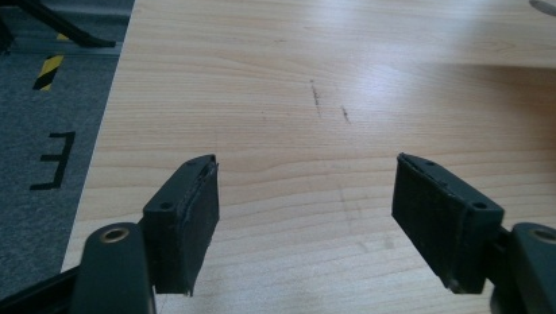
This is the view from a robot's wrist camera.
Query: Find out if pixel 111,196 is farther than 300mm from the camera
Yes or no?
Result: No
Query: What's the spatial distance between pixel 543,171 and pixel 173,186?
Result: 279mm
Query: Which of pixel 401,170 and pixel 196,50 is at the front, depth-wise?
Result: Pixel 401,170
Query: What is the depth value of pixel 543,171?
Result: 229mm
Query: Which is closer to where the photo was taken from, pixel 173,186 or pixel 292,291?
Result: Pixel 173,186
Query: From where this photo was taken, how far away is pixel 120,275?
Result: 54mm
